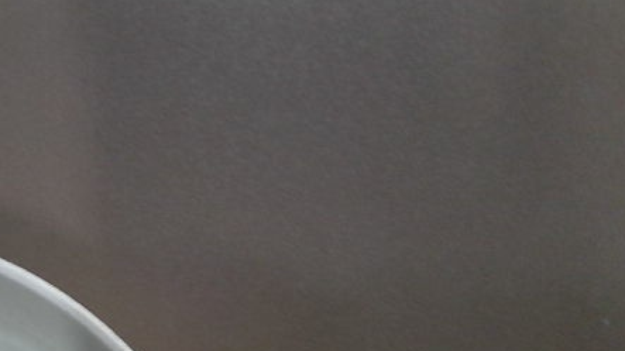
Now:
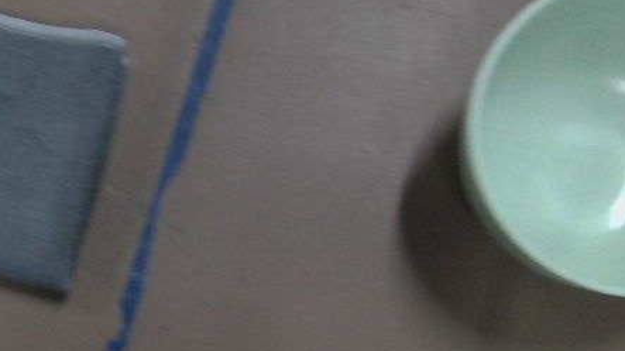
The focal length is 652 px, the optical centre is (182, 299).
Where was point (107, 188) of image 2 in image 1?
out of view
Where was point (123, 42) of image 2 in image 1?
out of view
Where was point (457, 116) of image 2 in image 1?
out of view
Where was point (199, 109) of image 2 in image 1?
out of view
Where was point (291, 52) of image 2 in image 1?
out of view
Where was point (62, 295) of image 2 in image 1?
out of view
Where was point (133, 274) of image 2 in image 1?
out of view
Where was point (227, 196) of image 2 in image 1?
out of view
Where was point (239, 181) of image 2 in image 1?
out of view
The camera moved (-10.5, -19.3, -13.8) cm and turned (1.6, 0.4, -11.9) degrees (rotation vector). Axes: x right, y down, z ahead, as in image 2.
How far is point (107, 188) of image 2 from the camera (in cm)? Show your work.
Same point in image 1: out of view, so can't triangulate
Depth by eye ≈ 33.1 cm
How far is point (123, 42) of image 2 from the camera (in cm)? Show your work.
Same point in image 1: out of view, so can't triangulate
Depth by eye ≈ 33.2 cm
